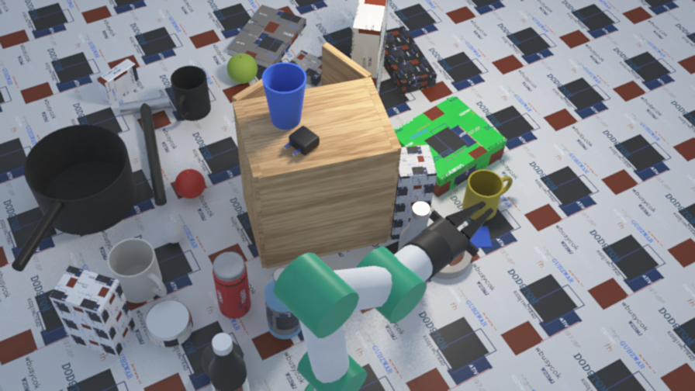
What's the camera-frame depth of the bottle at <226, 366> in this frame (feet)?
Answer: 4.1
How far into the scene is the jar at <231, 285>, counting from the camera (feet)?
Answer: 4.6
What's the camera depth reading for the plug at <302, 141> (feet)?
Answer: 4.5
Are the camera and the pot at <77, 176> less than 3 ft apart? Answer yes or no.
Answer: no
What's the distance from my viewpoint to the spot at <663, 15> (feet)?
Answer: 6.9
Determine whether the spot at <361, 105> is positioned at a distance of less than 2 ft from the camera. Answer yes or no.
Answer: no
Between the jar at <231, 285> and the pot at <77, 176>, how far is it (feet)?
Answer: 1.7
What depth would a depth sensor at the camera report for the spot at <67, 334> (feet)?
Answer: 4.8
